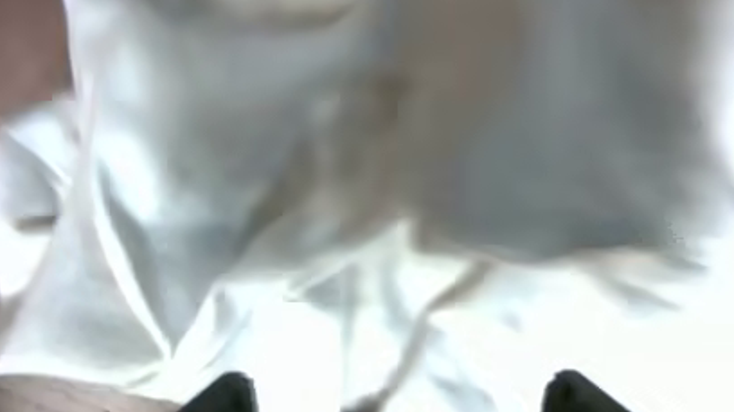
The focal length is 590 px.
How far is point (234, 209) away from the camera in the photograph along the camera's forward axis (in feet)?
0.43

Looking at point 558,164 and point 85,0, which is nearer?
point 85,0

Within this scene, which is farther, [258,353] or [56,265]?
[258,353]

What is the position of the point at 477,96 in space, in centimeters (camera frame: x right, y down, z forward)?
(2.7, -2.7, 14.3)

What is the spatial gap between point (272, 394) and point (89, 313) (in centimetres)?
5.1

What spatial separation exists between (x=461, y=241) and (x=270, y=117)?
0.05 m

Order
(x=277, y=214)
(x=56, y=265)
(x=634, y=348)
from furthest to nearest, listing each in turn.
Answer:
(x=634, y=348), (x=277, y=214), (x=56, y=265)

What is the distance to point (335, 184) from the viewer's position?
138mm

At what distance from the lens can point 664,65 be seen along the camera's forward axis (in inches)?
5.59

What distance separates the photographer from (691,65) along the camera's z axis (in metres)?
0.14

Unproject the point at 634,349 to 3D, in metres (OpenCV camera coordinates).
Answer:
(0.073, 0.039, 0.155)

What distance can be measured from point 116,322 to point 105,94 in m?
0.04

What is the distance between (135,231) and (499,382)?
0.10 m

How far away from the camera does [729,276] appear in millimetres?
157

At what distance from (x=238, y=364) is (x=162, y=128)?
57 millimetres

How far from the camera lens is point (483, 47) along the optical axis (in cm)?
14.0

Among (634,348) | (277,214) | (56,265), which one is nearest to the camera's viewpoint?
(56,265)

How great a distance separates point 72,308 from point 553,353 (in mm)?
112

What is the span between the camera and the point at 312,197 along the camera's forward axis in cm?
13.7

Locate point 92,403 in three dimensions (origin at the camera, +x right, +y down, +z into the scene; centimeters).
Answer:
(-7.1, 5.1, 15.6)

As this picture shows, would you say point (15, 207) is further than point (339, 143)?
No

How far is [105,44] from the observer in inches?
4.51

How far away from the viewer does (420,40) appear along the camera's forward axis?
0.14m
